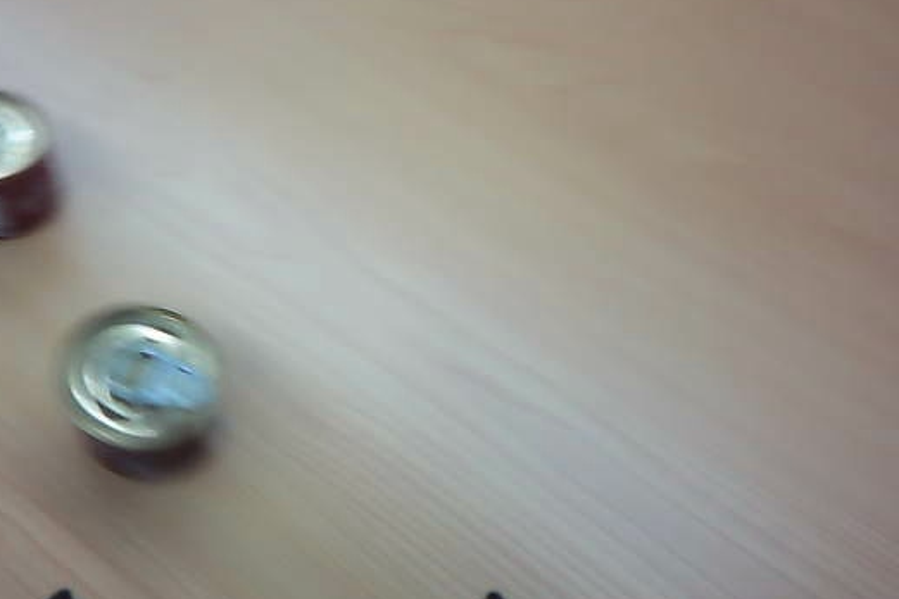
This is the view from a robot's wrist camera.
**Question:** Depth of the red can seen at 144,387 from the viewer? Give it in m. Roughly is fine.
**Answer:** That's 0.26 metres.

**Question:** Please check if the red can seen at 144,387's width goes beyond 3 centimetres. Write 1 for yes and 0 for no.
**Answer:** 1

